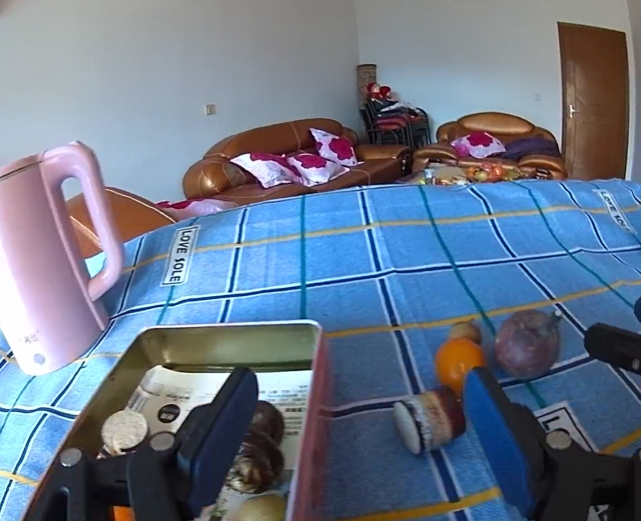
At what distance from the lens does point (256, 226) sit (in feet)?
1.39

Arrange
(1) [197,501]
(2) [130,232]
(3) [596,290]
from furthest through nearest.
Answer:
(2) [130,232], (3) [596,290], (1) [197,501]

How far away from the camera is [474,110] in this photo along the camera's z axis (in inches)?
140.68

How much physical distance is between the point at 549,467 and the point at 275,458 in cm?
13.9

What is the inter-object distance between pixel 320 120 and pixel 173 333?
135.34 inches

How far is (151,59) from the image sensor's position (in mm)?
1982

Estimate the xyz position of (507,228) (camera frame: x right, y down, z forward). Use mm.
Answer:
(227, -42, 376)

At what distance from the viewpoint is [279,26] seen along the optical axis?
2.88 metres

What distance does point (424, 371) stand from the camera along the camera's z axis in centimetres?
22.3

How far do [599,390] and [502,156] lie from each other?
3.33 meters

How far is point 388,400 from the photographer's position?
20.7 cm

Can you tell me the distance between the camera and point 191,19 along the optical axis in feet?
6.98

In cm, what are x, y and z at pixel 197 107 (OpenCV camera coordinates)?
(-99.1, -121.1, 242.2)

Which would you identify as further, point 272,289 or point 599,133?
point 599,133

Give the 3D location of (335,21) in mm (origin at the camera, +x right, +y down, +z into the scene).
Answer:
(100, -2983, 3535)

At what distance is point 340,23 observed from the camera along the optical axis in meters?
3.61

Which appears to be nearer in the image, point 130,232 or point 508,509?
point 508,509

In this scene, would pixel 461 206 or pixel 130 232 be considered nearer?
pixel 461 206

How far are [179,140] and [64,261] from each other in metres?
2.41

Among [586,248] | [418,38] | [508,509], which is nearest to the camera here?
[508,509]

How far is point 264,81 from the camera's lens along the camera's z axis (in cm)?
290.8

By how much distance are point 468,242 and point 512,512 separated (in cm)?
30.0

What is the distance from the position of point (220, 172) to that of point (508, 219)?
221.6cm
